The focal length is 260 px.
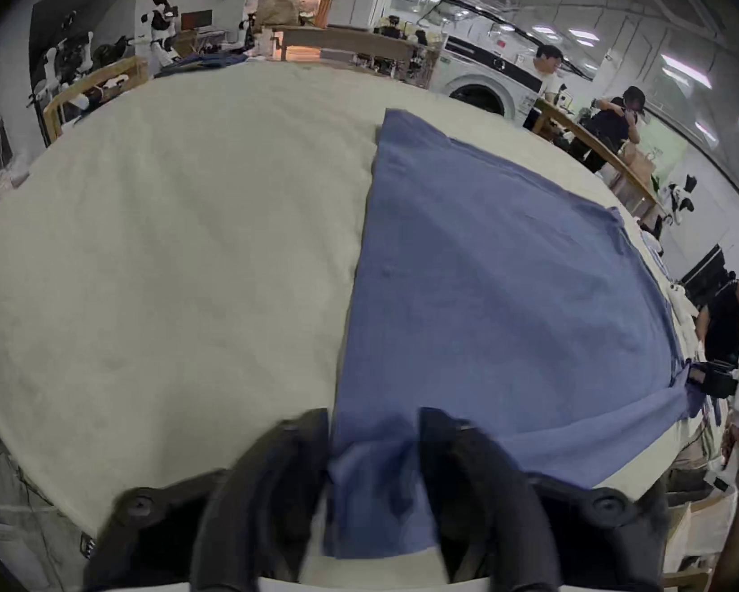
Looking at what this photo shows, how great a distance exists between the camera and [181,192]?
0.173m

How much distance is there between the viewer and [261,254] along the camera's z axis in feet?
0.522

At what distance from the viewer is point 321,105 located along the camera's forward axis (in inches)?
13.28

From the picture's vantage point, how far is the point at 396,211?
213 mm

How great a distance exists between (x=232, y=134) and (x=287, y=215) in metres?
0.176

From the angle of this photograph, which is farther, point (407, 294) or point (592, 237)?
point (592, 237)

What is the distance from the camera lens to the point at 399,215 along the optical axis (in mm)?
210

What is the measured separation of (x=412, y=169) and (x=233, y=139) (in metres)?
0.209

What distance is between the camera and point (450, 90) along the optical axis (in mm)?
1013

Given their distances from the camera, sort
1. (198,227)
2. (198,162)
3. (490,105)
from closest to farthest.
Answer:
1. (198,227)
2. (198,162)
3. (490,105)

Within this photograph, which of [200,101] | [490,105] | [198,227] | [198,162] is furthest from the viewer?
[490,105]

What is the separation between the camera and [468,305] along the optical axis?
178 mm

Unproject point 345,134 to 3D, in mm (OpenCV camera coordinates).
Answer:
(-30, -202, 279)

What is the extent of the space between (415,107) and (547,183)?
320mm

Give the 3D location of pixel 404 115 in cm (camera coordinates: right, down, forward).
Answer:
(4.8, -25.0, 29.6)

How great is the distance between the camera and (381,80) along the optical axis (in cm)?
63.3

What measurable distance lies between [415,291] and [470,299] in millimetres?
44

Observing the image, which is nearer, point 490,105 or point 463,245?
point 463,245

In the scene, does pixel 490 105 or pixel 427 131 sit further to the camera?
pixel 490 105

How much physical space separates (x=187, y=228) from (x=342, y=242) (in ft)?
0.395

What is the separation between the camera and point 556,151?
2.446 feet

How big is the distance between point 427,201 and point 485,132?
454mm

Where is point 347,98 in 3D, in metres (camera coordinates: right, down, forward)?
(-0.043, -0.376, 0.392)
